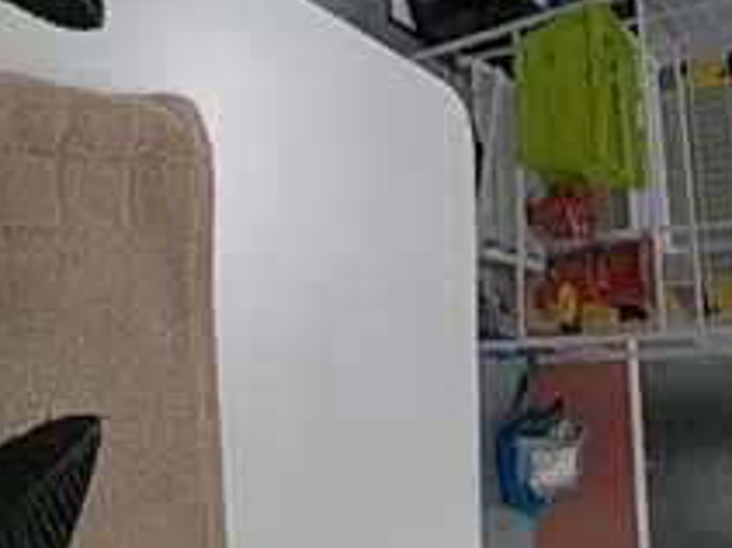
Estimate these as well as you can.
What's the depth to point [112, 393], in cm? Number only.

29

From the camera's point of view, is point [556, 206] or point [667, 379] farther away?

point [667, 379]

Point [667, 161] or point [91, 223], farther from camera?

point [667, 161]

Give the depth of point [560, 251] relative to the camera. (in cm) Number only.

157

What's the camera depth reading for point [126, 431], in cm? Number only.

30

